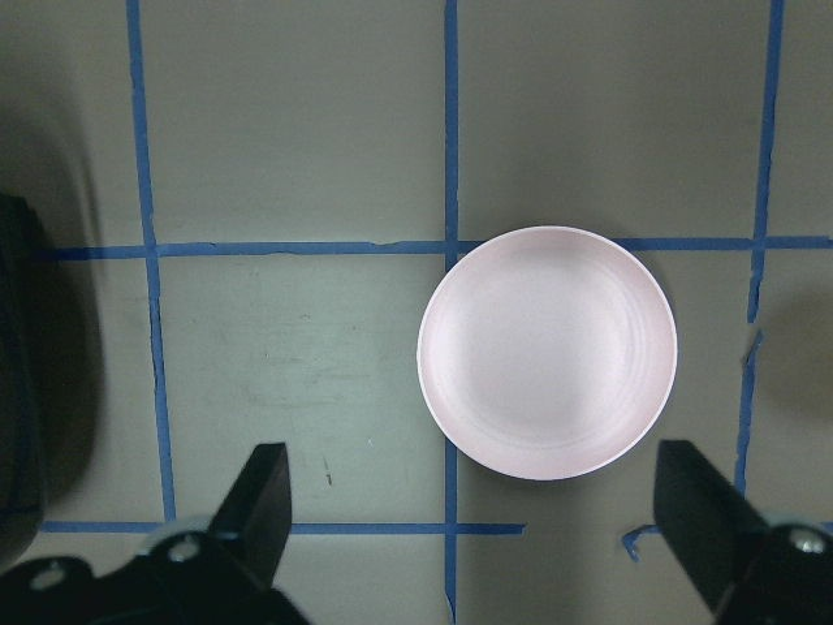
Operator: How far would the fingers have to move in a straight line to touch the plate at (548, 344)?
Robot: 33.1 centimeters.
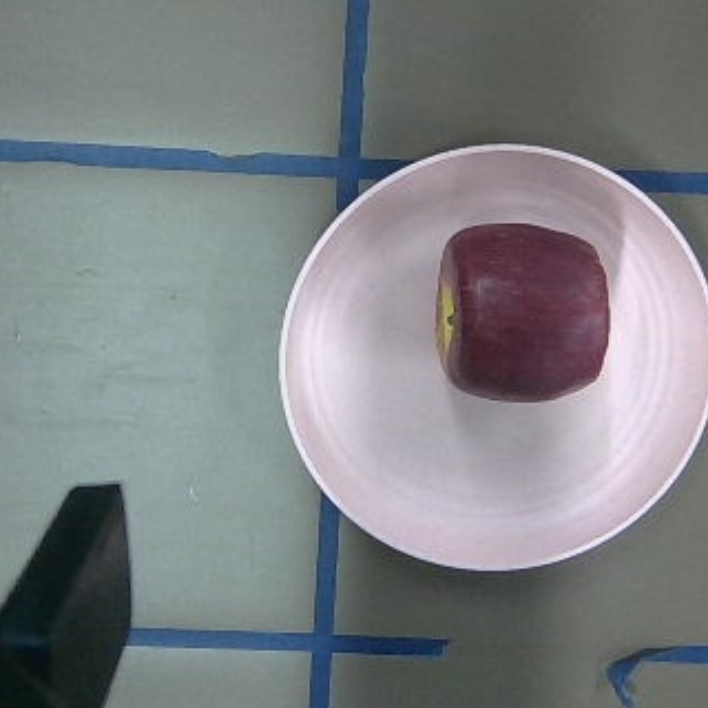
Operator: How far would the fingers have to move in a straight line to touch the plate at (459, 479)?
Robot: 33.9 centimeters.
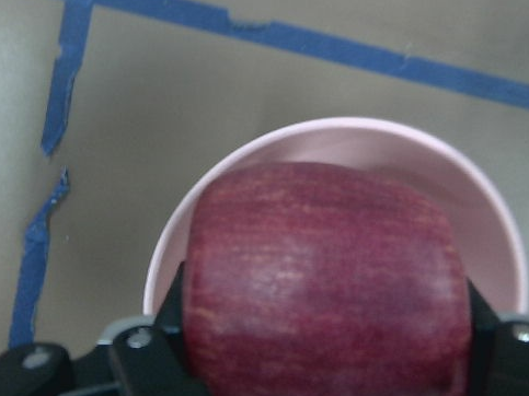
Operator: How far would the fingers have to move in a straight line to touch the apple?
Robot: 4.8 centimeters.
